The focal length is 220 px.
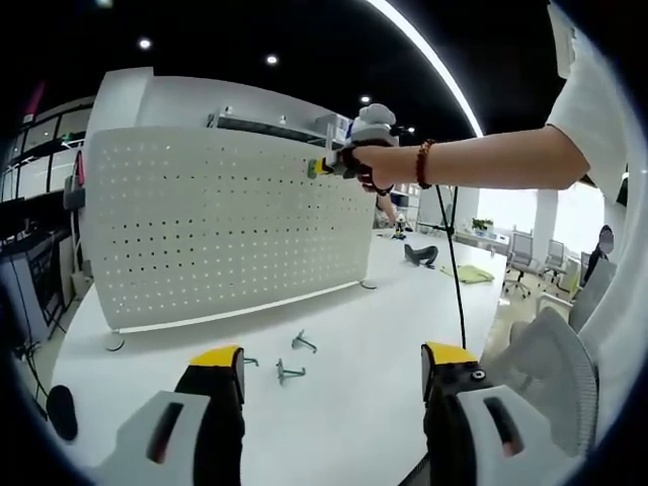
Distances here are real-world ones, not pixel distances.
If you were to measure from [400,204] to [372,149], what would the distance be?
443.7 centimetres

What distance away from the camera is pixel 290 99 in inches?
105.71

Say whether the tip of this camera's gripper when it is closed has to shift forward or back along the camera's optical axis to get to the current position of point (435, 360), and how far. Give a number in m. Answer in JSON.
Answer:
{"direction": "back", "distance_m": 0.039}

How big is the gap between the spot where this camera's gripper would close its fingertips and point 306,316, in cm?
34.7

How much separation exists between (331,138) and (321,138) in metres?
0.142

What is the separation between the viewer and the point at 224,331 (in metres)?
0.354

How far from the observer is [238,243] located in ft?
1.275

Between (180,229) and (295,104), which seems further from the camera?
(295,104)

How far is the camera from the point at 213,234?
351 millimetres

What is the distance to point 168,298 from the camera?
0.311 m

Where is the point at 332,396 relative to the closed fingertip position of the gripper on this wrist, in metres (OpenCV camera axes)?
(0.007, 0.157, 0.123)

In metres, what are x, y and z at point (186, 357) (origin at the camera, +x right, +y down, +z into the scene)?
(-0.234, 0.181, 0.260)

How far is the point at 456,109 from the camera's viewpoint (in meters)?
2.836

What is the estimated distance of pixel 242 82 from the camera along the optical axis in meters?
2.118

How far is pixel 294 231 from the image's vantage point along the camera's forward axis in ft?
1.533

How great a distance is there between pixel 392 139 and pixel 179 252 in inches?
16.50

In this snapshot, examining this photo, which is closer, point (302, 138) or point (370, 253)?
point (370, 253)

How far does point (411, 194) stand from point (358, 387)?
15.710ft

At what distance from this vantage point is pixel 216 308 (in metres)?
0.383

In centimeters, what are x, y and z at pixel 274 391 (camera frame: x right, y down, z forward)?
(-7.6, 20.0, 24.3)

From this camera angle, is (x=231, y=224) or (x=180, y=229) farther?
(x=231, y=224)

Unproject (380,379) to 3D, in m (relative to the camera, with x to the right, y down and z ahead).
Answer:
(0.080, 0.205, 0.283)

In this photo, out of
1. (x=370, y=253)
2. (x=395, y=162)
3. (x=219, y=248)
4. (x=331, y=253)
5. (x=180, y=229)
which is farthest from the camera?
(x=370, y=253)

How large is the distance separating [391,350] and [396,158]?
1.079 ft

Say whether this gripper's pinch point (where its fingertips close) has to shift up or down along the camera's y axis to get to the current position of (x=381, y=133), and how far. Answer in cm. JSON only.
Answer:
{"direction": "up", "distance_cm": 23.7}

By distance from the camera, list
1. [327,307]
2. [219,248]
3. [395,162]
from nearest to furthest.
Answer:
1. [395,162]
2. [219,248]
3. [327,307]

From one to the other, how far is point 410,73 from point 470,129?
2.269m
